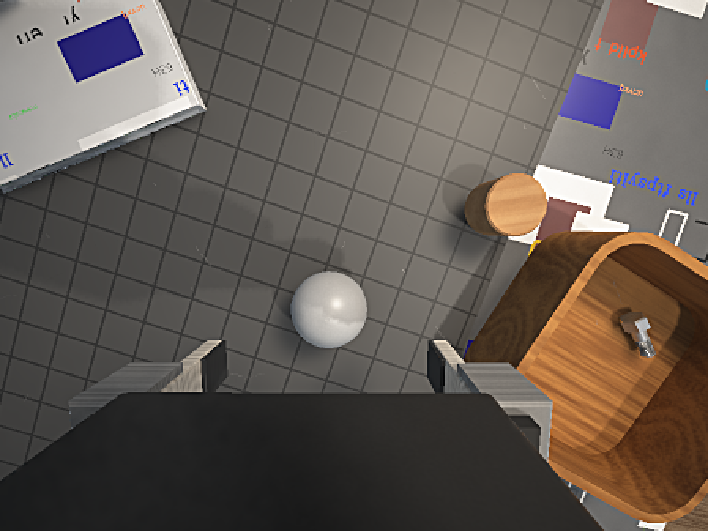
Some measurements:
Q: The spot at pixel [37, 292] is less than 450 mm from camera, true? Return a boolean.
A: true
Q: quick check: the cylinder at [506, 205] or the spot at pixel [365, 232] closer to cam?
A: cylinder at [506, 205]
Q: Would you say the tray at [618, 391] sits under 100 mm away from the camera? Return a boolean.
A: false
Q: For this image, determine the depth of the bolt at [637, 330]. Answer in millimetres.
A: 192
